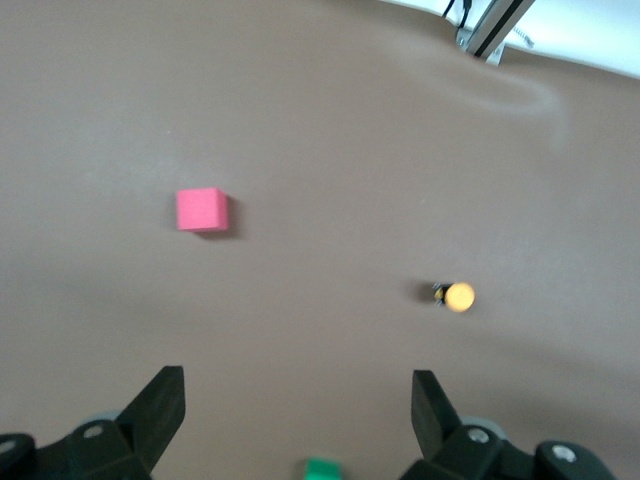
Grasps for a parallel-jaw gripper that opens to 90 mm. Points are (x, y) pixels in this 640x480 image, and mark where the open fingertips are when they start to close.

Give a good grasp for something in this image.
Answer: [[195, 187], [213, 235]]

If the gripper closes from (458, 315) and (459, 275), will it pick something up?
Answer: Yes

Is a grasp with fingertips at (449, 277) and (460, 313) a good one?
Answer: Yes

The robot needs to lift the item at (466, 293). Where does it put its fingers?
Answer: [[449, 314], [460, 276]]

